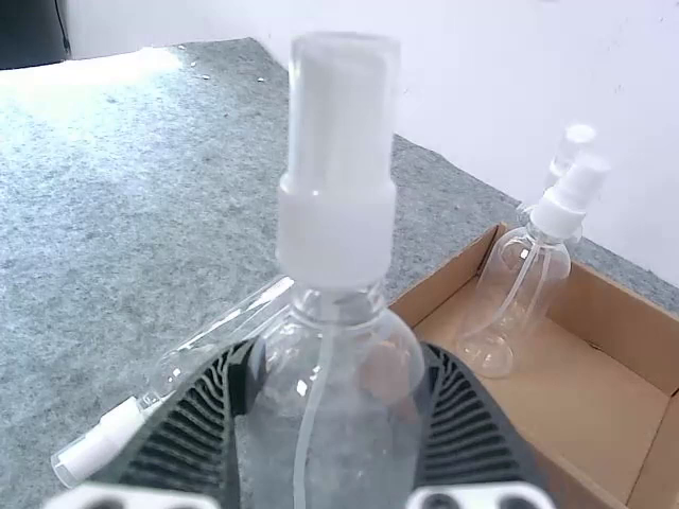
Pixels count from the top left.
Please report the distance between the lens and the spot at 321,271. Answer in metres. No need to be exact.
0.09 m
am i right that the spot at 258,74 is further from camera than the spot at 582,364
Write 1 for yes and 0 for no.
1
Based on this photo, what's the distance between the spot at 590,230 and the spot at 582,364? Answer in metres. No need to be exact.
0.18 m
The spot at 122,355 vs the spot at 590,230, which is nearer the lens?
the spot at 122,355
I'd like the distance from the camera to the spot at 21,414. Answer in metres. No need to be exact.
0.23 m
